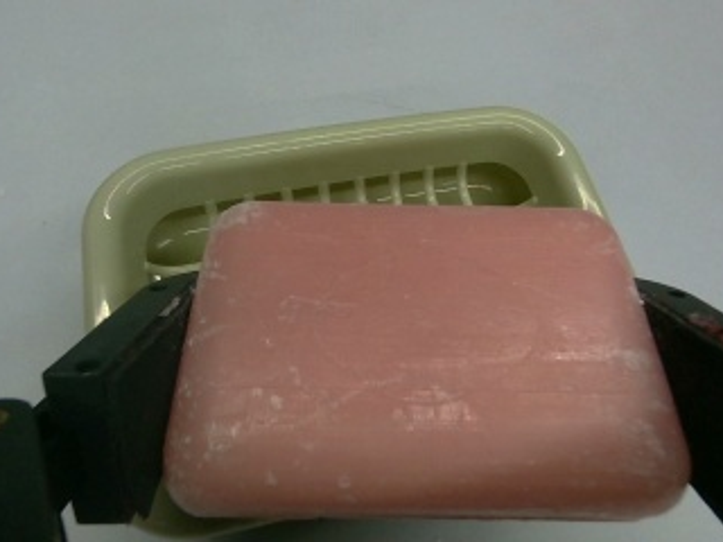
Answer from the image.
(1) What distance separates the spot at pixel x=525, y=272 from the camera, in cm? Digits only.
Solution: 7.9
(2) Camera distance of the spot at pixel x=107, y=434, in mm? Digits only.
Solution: 63
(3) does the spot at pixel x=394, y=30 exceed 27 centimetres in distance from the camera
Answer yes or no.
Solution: No.
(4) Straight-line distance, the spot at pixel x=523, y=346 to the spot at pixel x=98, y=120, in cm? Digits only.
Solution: 14.8
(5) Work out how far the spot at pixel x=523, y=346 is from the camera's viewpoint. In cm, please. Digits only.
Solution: 7.3
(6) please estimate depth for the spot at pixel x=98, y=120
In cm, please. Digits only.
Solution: 15.5
